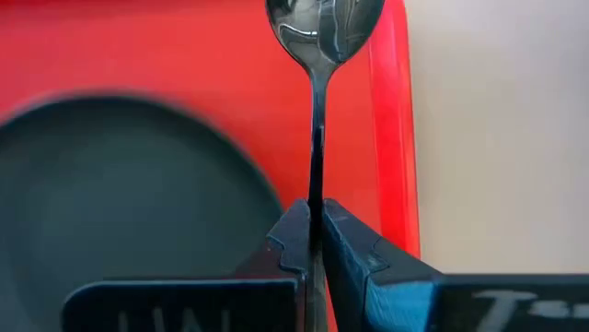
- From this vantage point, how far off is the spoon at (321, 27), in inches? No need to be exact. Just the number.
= 4
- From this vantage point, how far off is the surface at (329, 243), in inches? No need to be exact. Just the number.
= 3
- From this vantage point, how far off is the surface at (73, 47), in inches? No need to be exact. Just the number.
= 10
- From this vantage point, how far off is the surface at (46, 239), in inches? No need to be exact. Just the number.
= 10
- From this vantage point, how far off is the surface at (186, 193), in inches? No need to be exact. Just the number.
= 10
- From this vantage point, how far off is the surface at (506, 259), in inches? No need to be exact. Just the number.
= 10
